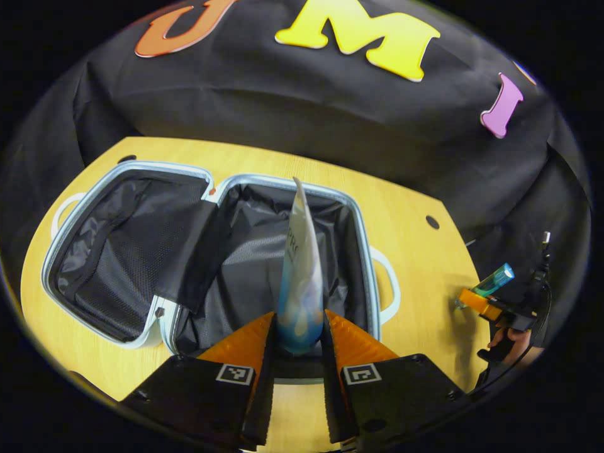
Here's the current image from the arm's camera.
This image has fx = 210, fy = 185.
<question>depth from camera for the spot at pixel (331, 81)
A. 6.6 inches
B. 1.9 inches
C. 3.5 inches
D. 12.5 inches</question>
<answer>D</answer>
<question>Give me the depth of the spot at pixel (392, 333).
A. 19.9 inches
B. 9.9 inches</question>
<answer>B</answer>
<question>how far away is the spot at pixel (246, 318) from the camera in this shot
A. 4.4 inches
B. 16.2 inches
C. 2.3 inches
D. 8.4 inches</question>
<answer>D</answer>
